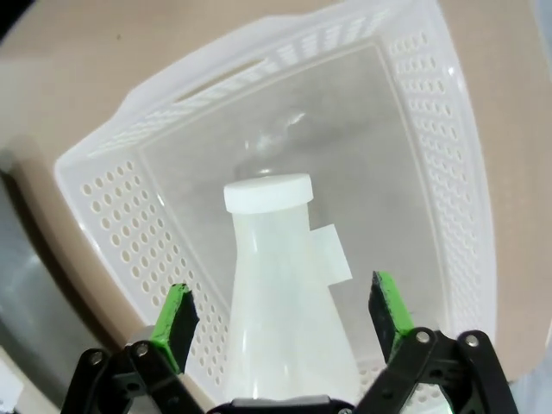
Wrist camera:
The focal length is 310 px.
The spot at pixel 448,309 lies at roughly 0.25 metres from the camera.
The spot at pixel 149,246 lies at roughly 0.20 metres from the camera.
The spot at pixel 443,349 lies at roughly 0.08 metres from the camera.
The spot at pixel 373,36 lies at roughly 0.17 metres from the camera.
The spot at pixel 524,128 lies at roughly 0.18 metres from the camera.
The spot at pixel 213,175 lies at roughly 0.22 metres from the camera.
